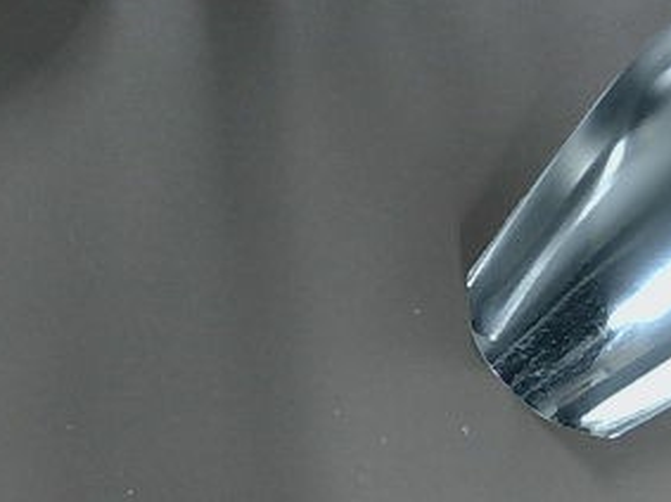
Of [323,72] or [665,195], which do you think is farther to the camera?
[323,72]

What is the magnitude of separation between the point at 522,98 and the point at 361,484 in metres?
0.141

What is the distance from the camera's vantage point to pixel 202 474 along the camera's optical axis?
1.213 feet

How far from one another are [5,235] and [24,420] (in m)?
0.064

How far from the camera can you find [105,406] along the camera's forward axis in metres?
0.376

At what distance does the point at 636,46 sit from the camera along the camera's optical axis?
37.3cm

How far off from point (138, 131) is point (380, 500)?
15.1 cm

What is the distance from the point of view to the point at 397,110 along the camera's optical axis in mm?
378

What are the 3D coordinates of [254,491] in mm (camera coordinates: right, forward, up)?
(-27, 367, -82)

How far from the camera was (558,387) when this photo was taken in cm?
35.4

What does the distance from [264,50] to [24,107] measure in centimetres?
8.5

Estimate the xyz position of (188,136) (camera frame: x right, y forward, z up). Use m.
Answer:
(-0.050, 0.383, 0.039)

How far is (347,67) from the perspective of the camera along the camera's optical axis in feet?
1.250

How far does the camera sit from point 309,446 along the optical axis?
36.8 cm

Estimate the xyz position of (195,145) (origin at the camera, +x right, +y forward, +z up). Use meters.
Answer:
(-0.047, 0.383, 0.035)

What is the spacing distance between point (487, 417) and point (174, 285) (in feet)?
0.379

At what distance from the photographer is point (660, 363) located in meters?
0.346

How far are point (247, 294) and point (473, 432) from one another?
0.294 feet

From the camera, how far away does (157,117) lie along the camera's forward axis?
1.264ft

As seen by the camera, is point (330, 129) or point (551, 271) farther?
point (330, 129)
